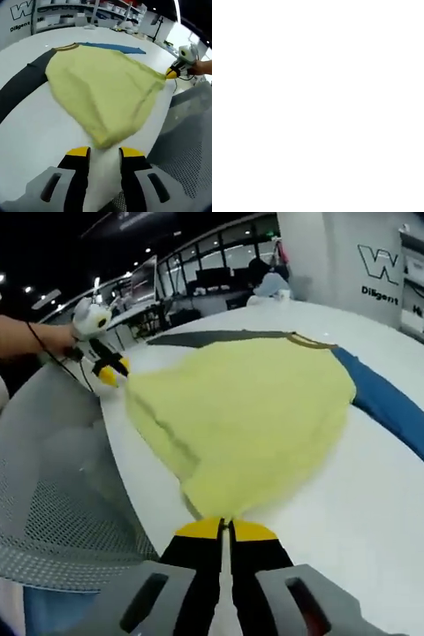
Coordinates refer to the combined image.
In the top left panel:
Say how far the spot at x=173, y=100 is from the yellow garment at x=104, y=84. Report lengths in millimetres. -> 269
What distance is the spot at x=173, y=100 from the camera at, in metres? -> 0.285
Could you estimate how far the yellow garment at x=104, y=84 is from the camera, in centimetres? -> 22.5
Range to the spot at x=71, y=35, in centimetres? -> 48.1
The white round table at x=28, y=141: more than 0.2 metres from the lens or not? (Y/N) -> N.
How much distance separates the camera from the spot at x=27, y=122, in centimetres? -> 13.0
